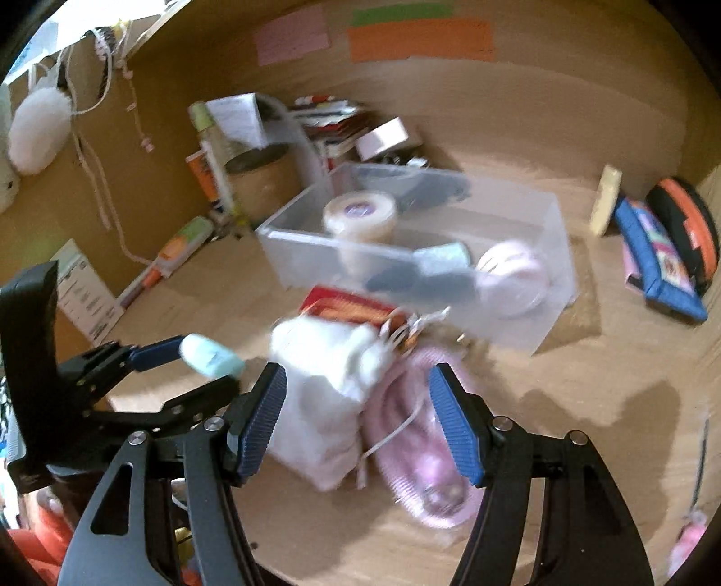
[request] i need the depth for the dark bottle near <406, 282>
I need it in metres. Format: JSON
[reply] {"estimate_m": 0.200}
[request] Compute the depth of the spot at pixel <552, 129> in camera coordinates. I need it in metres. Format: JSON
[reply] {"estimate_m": 0.251}
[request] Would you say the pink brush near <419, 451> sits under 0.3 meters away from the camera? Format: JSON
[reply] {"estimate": true}
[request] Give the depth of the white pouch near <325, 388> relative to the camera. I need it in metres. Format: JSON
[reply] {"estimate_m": 0.139}
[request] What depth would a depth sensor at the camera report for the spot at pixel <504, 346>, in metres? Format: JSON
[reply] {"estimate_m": 0.199}
